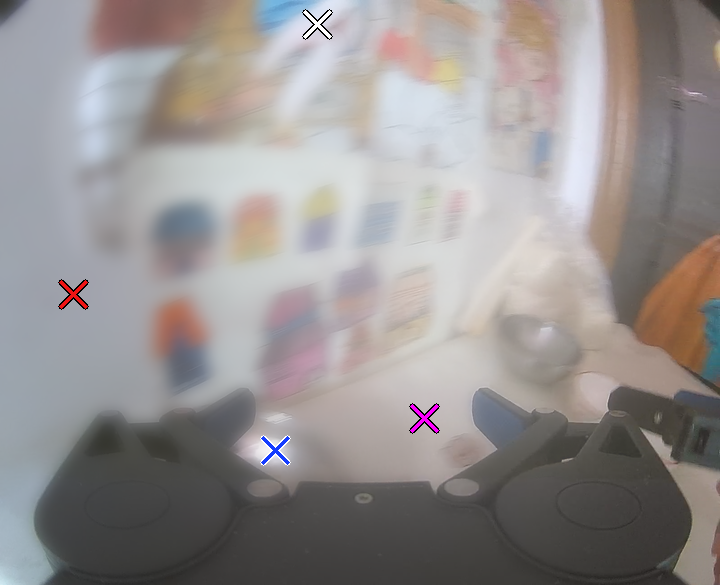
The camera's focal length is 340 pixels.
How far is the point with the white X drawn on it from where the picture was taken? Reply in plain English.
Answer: That's 18.3 cm.
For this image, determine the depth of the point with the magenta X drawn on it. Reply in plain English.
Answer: 32.2 cm.
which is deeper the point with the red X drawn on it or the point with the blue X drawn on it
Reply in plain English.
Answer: Farther: the point with the blue X drawn on it
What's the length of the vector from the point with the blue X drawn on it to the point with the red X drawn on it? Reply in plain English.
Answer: The distance is about 19.2 cm.
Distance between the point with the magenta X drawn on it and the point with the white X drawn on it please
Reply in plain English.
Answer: About 36.4 cm, straight-line.
